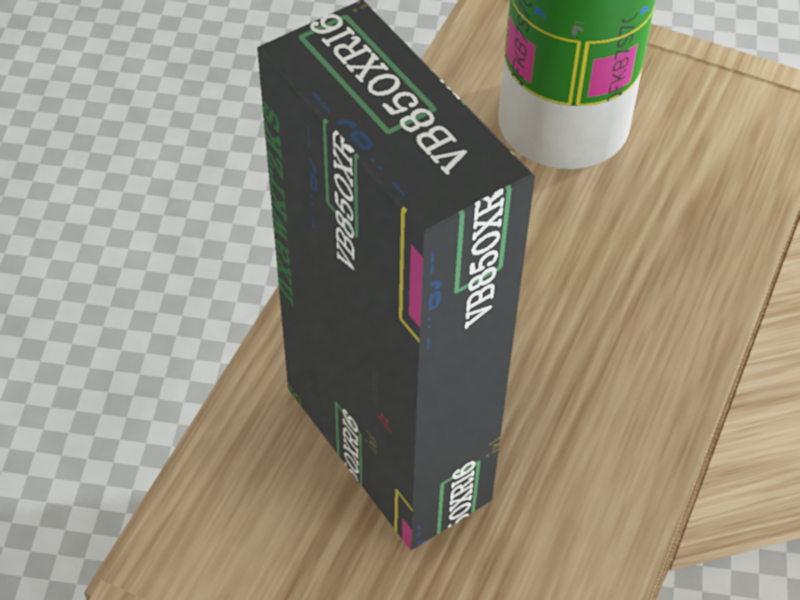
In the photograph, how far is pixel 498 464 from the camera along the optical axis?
55.7 centimetres

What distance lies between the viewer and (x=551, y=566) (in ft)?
1.746

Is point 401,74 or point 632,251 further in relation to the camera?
point 632,251

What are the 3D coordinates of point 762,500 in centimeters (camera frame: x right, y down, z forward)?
(25.6, 14.2, 102.5)

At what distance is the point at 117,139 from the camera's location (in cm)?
133.7

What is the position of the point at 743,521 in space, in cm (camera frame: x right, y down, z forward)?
(24.7, 15.9, 104.6)

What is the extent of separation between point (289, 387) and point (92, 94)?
86.6cm

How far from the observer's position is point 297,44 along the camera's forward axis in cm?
42.6

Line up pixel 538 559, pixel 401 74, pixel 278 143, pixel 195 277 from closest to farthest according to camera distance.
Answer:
1. pixel 401 74
2. pixel 278 143
3. pixel 538 559
4. pixel 195 277

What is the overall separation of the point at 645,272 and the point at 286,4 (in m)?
0.907

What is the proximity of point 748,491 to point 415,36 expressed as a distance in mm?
614

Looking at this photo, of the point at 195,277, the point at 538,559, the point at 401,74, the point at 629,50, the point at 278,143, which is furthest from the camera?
the point at 195,277

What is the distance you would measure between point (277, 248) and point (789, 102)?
291 millimetres

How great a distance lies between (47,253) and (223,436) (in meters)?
0.739

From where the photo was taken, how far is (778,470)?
0.992m

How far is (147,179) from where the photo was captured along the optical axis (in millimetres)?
1308

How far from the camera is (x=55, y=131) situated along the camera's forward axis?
4.402 ft

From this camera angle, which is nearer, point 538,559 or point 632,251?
point 538,559

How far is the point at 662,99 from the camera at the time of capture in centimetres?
67.3

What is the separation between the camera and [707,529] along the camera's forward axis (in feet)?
3.410

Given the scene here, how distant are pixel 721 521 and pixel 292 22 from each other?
675mm

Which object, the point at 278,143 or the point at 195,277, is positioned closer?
the point at 278,143

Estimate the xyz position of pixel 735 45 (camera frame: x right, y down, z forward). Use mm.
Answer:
(328, -249, 1420)
